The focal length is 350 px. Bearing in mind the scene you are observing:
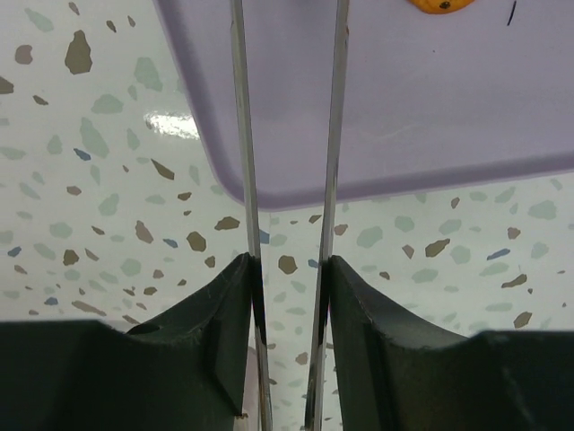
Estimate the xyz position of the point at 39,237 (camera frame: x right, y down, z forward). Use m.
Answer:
(-0.200, 0.013, 0.274)

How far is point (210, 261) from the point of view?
0.28 metres

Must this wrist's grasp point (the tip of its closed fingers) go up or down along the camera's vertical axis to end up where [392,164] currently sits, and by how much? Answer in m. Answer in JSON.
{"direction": "up", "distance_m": 0.053}

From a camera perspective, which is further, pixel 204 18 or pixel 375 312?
pixel 204 18

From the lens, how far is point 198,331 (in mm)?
68

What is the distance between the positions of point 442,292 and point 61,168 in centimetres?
29.5

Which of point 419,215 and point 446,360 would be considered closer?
point 446,360

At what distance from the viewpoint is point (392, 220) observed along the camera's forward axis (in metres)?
0.25

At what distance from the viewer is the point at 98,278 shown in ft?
0.97

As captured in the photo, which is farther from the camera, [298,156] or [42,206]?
[42,206]

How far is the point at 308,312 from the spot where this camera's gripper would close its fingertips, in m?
0.17

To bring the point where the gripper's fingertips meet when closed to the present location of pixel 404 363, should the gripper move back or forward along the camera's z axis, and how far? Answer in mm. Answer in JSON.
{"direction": "back", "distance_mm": 107}

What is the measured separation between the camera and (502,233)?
0.808 ft

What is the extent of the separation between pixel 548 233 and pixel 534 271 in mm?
36

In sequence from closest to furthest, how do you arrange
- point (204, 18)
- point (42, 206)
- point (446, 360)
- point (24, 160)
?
point (446, 360) < point (204, 18) < point (24, 160) < point (42, 206)

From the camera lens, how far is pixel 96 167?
0.24 metres

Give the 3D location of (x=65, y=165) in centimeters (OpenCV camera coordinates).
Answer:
(-15.5, -3.7, 23.7)

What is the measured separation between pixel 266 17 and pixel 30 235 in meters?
0.24

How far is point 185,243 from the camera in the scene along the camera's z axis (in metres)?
0.27

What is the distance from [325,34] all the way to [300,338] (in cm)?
24.8

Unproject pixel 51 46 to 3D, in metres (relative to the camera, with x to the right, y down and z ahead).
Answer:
(-0.135, -0.097, 0.194)

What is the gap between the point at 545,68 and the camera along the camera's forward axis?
183mm

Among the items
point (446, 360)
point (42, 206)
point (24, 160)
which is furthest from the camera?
point (42, 206)

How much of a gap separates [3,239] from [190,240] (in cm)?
15.4

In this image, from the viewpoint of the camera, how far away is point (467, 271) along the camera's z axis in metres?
0.27

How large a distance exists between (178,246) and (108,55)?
13.6cm

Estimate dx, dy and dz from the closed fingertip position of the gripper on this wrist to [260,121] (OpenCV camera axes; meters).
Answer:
(-0.018, -0.077, 0.060)
